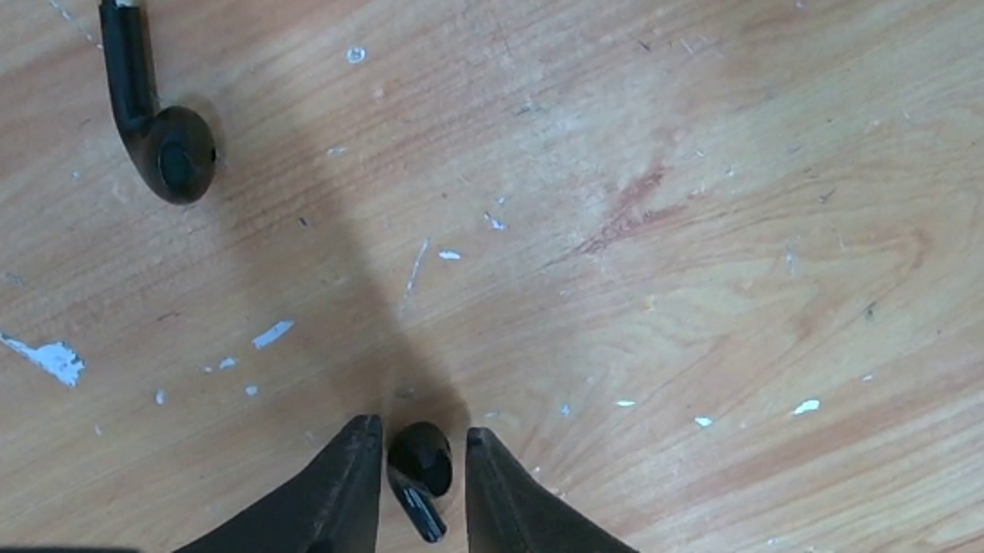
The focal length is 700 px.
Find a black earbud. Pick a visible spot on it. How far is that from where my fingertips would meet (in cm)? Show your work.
Where the fingertips would meet: at (416, 438), depth ≈ 14.9 cm
Black earbud: at (171, 148), depth ≈ 10.9 cm
Forward = object depth - fingertip depth = 10.9 - 14.9 = -4.0 cm
Right of the fingertips ≈ -3.8 cm
Down from the fingertips ≈ -5.0 cm
Distance = √(forward² + right² + down²) = √((-4.0)² + (-3.8)² + (-5.0)²) = 7.4 cm
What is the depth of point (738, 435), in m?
0.17
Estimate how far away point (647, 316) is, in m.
0.15
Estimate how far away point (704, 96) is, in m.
0.13
